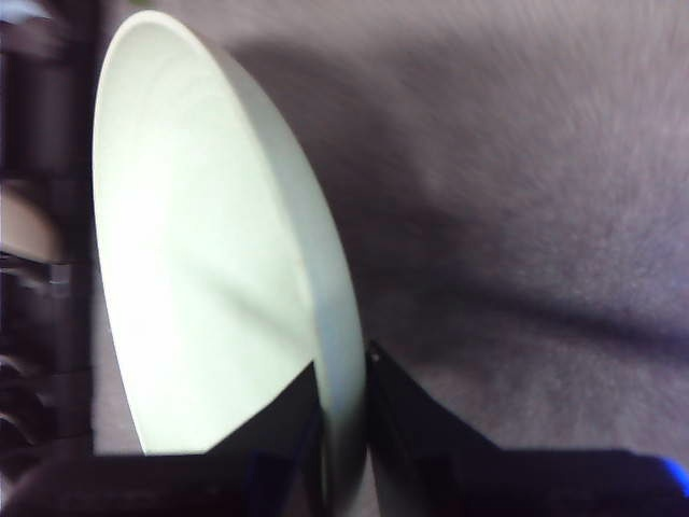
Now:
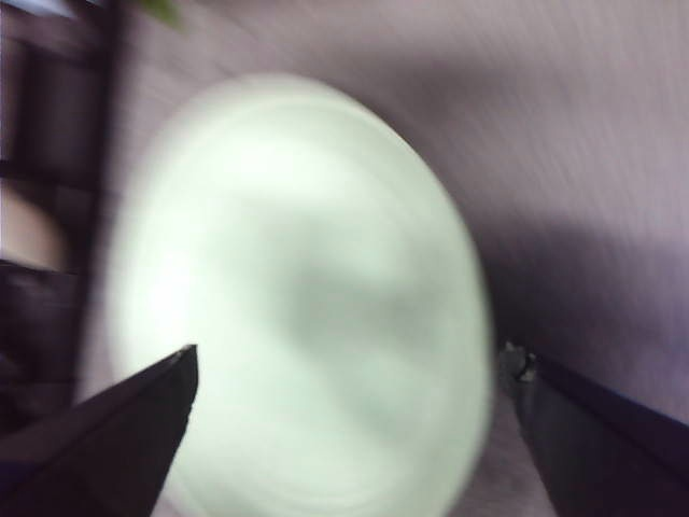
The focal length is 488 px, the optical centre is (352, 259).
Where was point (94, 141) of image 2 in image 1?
[79, 133]
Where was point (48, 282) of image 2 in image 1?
[50, 274]
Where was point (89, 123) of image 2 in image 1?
[72, 116]
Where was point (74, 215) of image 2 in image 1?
[68, 207]
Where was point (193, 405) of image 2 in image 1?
on the gripper
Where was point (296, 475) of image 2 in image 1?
hidden
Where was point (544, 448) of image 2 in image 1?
on the gripper
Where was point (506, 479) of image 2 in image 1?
on the gripper
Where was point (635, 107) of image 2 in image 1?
out of view
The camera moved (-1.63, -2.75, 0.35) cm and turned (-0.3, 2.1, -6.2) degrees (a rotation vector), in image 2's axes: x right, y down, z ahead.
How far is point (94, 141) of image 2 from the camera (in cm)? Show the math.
Same point in image 1: (79, 133)
Lens distortion: small
With the camera's turn undone = (79, 133) rotated by (0.3, -2.1, 6.2) degrees = (70, 97)
Shift in y = 97 - 141 = -44 px
Pixels from centre = 97 - 259 = -162 px
Depth = (focal length · move down - pixels from centre · move ahead) / shift = (488 · (-2.75) - (-162) · 0.35) / (-44) = (-1342 - (-56.7)) / (-44) = -1285.3 / (-44) = 29.2 cm
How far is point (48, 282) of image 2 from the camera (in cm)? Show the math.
Same point in image 1: (50, 274)
Lens distortion: small
With the camera's turn undone = (50, 274) rotated by (0.3, -2.1, 6.2) degrees = (25, 237)
Shift in y = 237 - 282 = -45 px
Pixels from centre = 237 - 259 = -22 px
Depth = (focal length · move down - pixels from centre · move ahead) / shift = (488 · (-2.75) - (-22) · 0.35) / (-45) = (-1342 - (-7.7)) / (-45) = -1334.3 / (-45) = 29.7 cm
